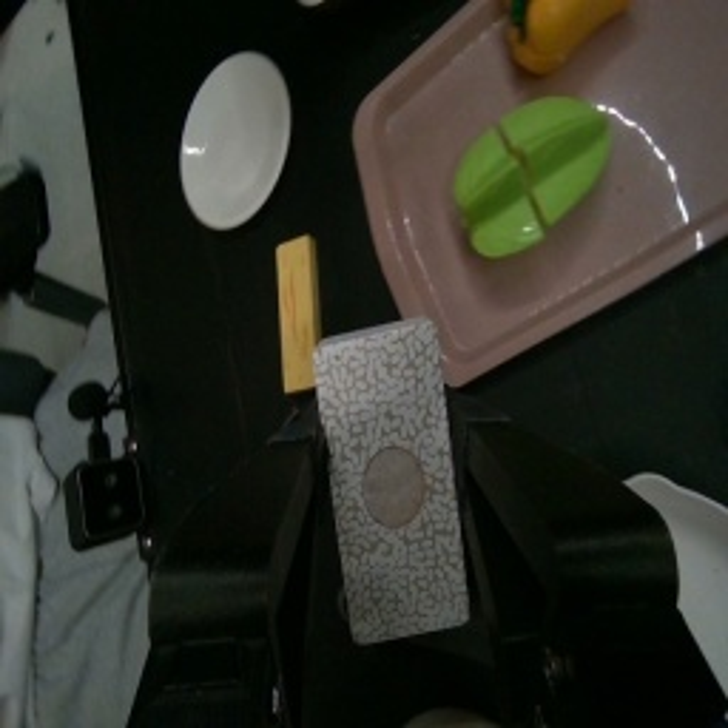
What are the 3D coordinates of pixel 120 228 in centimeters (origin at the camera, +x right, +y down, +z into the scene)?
(-23.6, -10.0, 43.2)

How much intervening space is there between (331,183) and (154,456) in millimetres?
235

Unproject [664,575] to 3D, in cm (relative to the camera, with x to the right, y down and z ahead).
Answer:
(4.9, 2.6, 7.2)

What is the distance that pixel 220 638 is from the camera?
7.1cm

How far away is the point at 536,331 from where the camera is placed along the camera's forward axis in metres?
0.229

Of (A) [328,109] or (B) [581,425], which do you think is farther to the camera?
(A) [328,109]

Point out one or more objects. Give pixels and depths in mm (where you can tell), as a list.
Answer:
- white plate [237, 140]: 358 mm
- pink tray [427, 288]: 262 mm
- rice block [393, 516]: 121 mm
- green pepper [541, 169]
- yellow block [297, 317]

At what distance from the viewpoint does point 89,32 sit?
0.490m

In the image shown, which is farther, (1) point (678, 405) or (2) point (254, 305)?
(2) point (254, 305)

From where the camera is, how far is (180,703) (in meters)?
0.066

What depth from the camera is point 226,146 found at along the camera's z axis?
363 mm

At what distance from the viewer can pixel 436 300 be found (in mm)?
260

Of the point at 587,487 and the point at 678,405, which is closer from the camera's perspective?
the point at 587,487

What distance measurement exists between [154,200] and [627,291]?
1.269ft

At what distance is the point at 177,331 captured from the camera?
0.383 metres

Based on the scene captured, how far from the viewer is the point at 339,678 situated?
286 millimetres

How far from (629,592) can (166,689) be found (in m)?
0.074

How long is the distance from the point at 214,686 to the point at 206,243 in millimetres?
344
